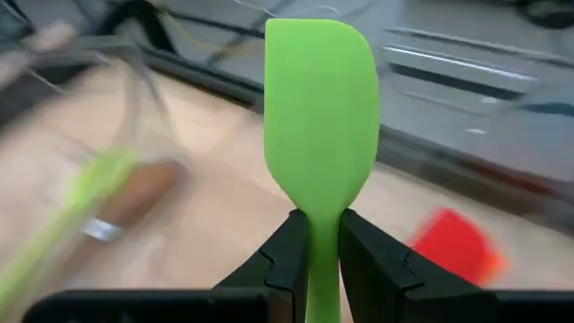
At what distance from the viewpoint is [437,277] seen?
6.1cm

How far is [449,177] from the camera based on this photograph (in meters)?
0.22

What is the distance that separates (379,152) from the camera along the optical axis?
0.25 metres

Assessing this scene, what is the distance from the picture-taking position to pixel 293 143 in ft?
0.34

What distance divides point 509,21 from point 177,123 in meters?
2.10

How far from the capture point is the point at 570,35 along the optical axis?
5.250 ft

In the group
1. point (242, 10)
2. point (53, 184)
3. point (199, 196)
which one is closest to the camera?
point (199, 196)

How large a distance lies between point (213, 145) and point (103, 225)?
0.11m

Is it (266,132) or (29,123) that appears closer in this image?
(266,132)

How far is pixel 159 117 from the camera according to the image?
32.9 cm

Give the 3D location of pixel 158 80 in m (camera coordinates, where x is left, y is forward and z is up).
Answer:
(0.147, 0.371, 0.092)

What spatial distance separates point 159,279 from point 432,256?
177 mm

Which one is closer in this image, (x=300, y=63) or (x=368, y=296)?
(x=368, y=296)

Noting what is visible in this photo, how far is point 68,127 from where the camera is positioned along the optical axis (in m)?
0.35

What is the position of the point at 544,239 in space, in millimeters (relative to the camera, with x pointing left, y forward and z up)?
(-156, 193, -47)

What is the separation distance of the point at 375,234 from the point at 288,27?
6.8 cm

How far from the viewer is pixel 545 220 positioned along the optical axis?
196mm

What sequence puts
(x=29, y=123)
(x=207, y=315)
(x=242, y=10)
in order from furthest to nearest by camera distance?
(x=242, y=10) > (x=29, y=123) > (x=207, y=315)

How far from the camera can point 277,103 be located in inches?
4.10

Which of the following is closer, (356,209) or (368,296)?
(368,296)

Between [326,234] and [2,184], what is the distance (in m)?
0.36

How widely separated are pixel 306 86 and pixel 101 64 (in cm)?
41.3

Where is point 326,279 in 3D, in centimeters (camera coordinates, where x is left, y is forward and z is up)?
(-1.2, 9.9, -3.6)
